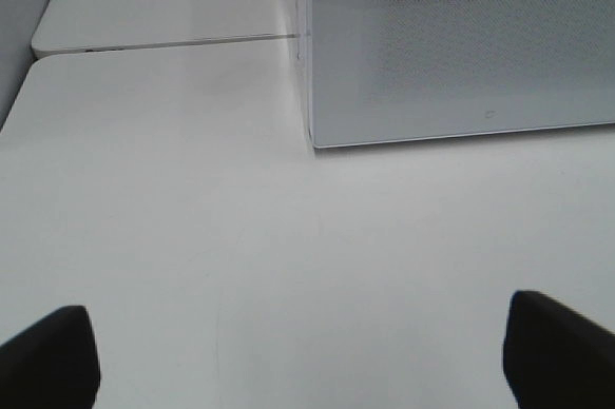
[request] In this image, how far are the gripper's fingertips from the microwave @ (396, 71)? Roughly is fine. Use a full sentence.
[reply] The Euclidean distance from the gripper fingertips to the microwave @ (396, 71) is 40 cm.
